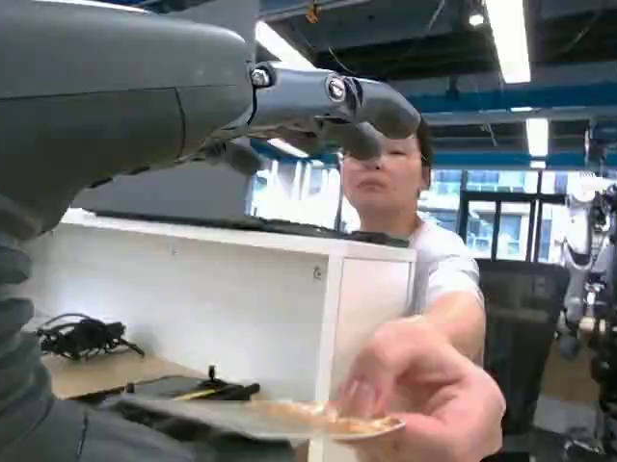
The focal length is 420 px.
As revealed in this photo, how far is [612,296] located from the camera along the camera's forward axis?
73.18 inches

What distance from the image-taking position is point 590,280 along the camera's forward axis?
1.93 meters

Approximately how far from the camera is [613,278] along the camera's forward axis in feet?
6.09

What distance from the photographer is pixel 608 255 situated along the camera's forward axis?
6.150 feet

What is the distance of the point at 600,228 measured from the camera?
186.1 centimetres

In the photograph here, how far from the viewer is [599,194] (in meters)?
1.82

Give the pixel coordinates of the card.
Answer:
(282, 420)

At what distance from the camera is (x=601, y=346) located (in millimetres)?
1913
